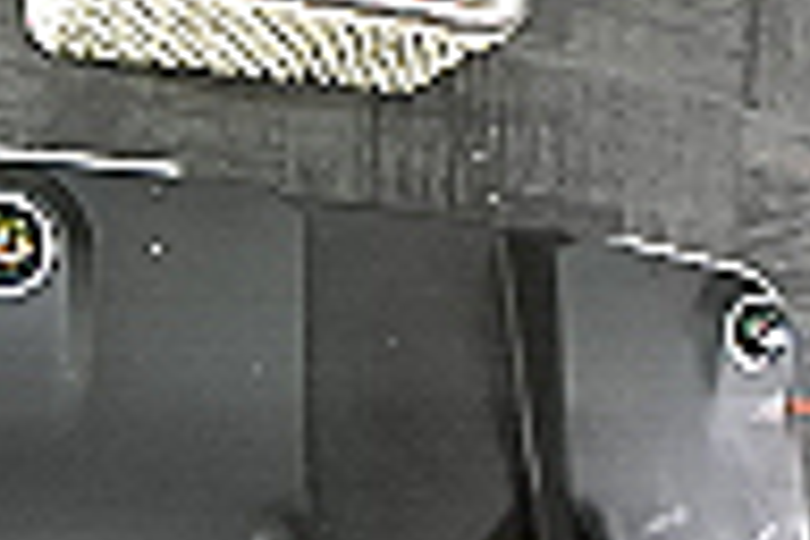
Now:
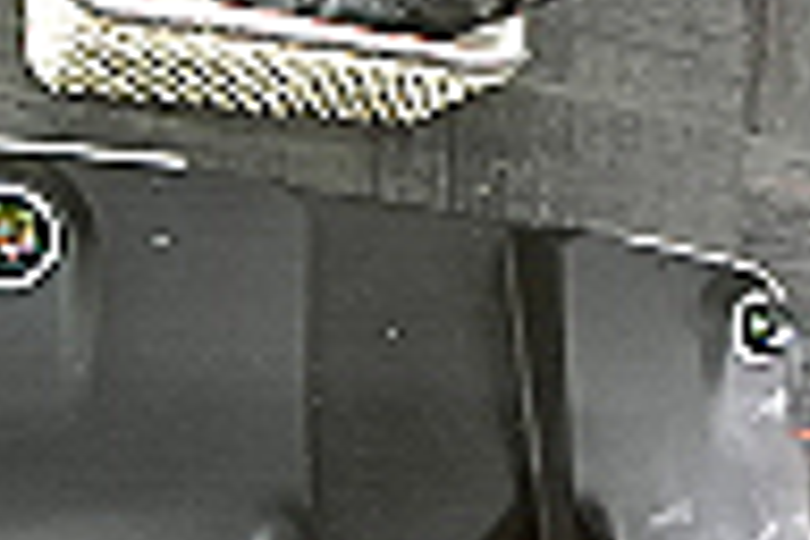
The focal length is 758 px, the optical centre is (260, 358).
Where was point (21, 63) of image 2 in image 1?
[21, 27]
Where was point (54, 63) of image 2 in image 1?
[53, 21]
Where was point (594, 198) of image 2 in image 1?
[593, 170]
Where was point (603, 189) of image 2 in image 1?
[601, 162]
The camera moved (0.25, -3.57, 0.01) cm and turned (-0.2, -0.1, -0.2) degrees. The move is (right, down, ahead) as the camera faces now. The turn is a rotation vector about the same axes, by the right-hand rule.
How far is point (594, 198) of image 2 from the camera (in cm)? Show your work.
In image 1: (593, 170)
Lens distortion: small
Without the rotation = (593, 170) rotated by (0.2, 0.1, 0.2) degrees = (596, 168)
Disparity in y = 168 - 198 = -30 px
Pixels from centre = 168 - 358 = -190 px
Depth = (focal length * move down - pixels from centre * move ahead) / disparity = (758 * (-3.57) - (-190) * 0.01) / (-30) = (-2706.06 - (-1.9)) / (-30) = -2704.16 / (-30) = 90.1 cm
